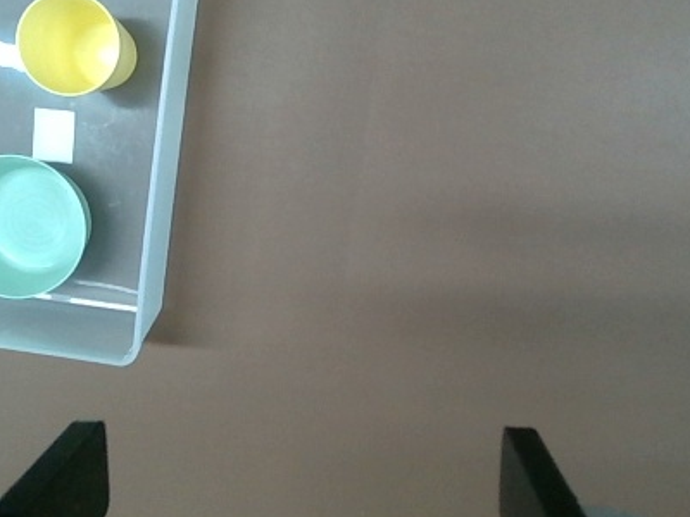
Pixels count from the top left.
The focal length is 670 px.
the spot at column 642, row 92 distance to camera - 57.6 centimeters
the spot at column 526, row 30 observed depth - 56.5 centimeters
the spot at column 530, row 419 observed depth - 63.1 centimeters
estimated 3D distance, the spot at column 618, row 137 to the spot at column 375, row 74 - 22.3 centimeters
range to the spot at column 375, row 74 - 57.1 centimeters
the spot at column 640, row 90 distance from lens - 57.6 centimeters
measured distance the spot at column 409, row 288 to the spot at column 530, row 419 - 16.9 centimeters
